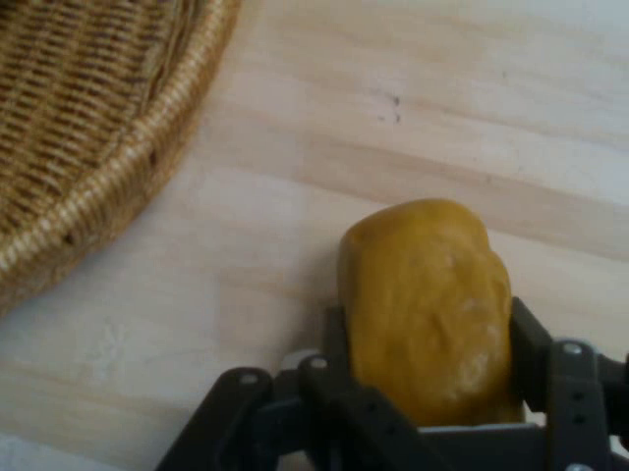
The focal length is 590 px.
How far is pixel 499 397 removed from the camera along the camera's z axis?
0.146 m

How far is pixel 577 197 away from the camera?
0.741 feet

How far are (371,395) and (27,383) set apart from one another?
0.443 ft

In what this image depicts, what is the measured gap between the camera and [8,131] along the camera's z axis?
0.217 metres

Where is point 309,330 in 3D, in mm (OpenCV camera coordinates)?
(-2, 33, 206)

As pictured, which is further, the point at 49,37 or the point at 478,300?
the point at 49,37

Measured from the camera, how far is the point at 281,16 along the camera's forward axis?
249 millimetres

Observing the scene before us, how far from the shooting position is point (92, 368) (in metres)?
0.199

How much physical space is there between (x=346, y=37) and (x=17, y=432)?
7.45 inches

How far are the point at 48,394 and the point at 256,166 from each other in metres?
0.106

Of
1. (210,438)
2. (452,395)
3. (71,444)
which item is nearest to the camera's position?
(210,438)

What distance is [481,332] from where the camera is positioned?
0.149 metres

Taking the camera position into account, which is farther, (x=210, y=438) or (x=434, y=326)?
(x=434, y=326)

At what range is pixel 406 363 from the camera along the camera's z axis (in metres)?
0.147

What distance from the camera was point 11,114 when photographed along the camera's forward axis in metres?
0.220

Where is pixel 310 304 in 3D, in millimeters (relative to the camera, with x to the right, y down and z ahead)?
(-2, 25, 209)

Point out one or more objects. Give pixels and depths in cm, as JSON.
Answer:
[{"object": "basket", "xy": [87, 128], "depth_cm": 21.7}, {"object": "potato", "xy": [428, 303], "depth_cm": 15.2}]

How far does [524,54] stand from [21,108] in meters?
0.198
